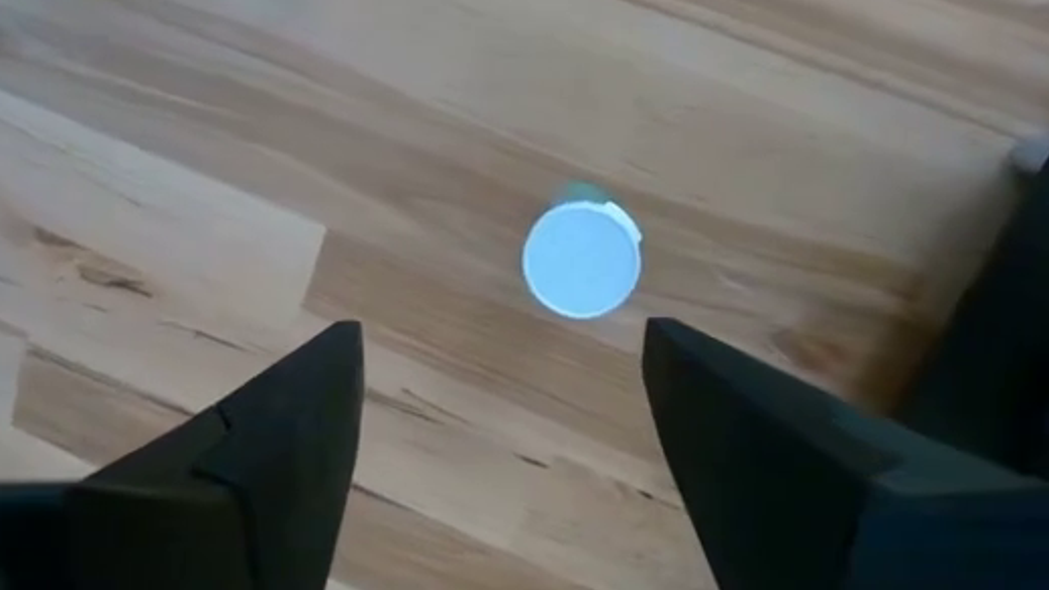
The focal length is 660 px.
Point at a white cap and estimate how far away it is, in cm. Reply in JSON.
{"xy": [585, 239], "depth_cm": 14.7}
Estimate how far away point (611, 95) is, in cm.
20.1
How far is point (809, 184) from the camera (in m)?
0.196
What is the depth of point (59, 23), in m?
0.228
